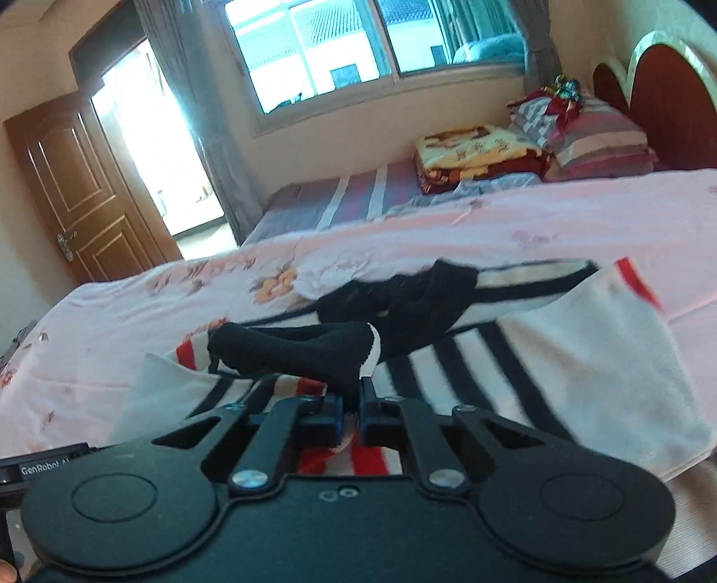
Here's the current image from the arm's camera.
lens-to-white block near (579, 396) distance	Not visible
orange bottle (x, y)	Orange bottle not visible
